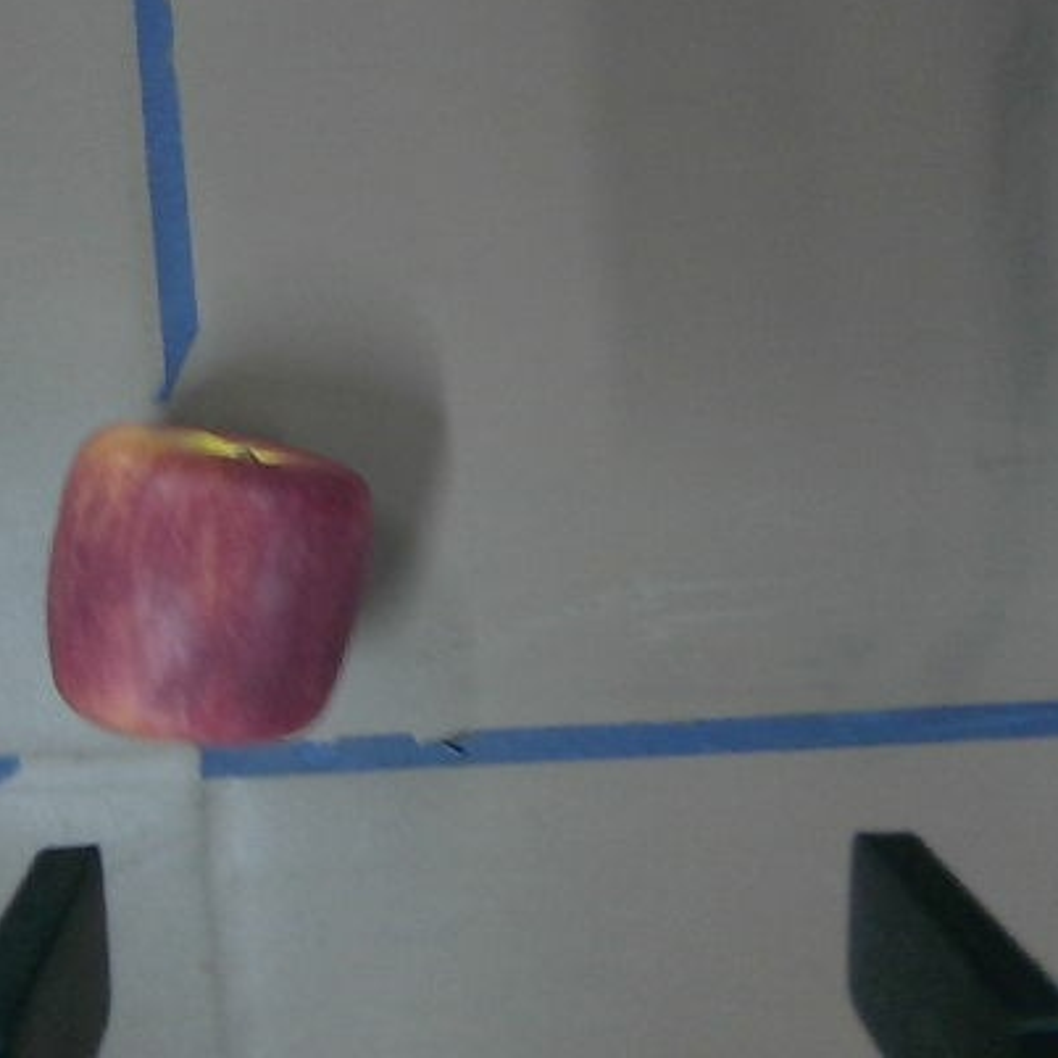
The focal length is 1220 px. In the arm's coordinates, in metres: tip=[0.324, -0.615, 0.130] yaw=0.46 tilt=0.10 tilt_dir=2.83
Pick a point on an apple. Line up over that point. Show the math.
Apple: pixel (206, 572)
Where the gripper would land: (472, 639)
Offset right in the image ≈ -0.062 m
Offset up in the image ≈ 0.019 m
Image right, in the arm's axes = (cos(yaw), sin(yaw)) = (cos(0.46), sin(0.46)) = (0.896, 0.444)
Image up, in the arm's axes = (-sin(yaw), cos(yaw)) = (-0.444, 0.896)
Move = offset right × image right + offset up × image up = -0.062 × (0.896, 0.444) + 0.019 × (-0.444, 0.896) = (-0.064, -0.011) m
Goal = tip + move = (0.324, -0.615) + (-0.064, -0.011) = (0.260, -0.626) m
Distance to move = √((-0.064)² + (-0.011)²) = 0.065 m
Lined up already (within 0.02 m)? 0.065 ≥ 0.02, so no
